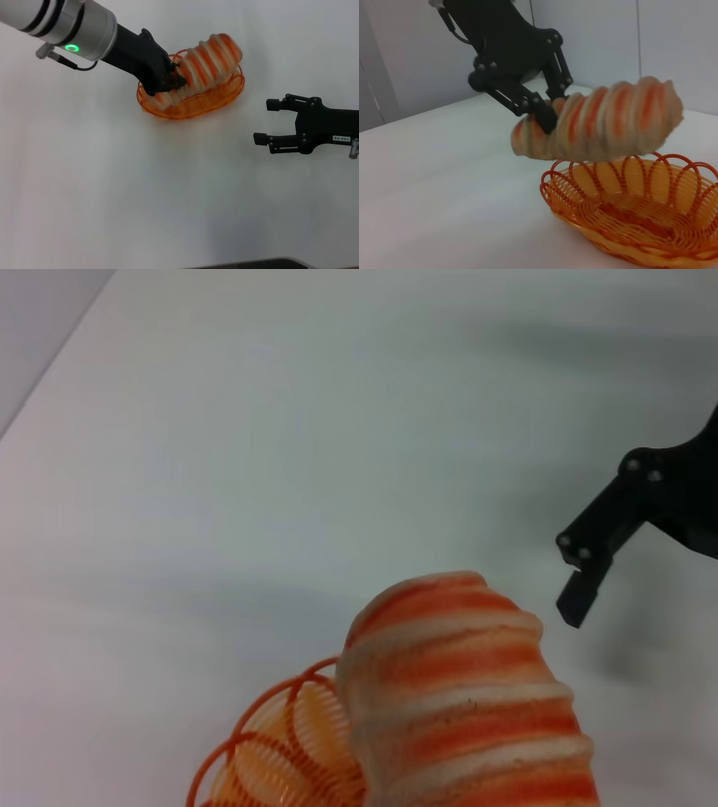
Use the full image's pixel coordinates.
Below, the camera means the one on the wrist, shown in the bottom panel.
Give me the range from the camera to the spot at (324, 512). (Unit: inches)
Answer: Its depth is about 17.0 in.
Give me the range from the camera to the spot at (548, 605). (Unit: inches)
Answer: Its depth is about 15.0 in.
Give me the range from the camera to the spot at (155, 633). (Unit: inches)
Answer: Its depth is about 15.0 in.
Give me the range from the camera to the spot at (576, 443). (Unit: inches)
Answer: Its depth is about 18.1 in.
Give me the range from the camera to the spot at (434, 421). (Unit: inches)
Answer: Its depth is about 18.9 in.
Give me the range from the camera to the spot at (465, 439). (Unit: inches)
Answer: Its depth is about 18.4 in.
